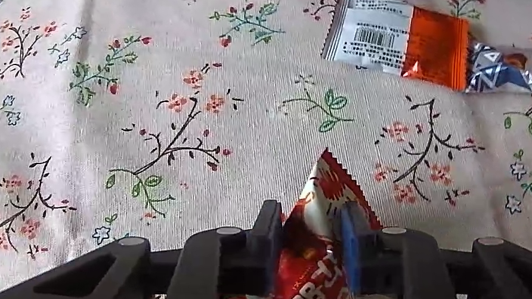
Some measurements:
Q: If the goal is to get the orange packet at pixel (374, 32) nearer the photo's vertical midline, should I tap its right or left side?
A: right
Q: Which vertical edge of the frame is not the closest one to the orange packet at pixel (374, 32), left or right?
A: left
